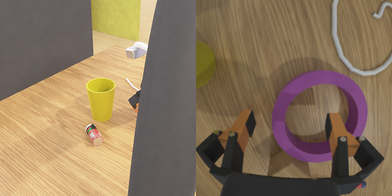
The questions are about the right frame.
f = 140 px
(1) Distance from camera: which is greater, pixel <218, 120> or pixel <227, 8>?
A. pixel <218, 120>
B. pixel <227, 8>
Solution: A. pixel <218, 120>
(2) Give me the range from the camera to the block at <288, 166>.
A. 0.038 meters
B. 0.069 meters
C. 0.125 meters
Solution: C. 0.125 meters
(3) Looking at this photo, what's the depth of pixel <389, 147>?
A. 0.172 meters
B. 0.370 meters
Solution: A. 0.172 meters
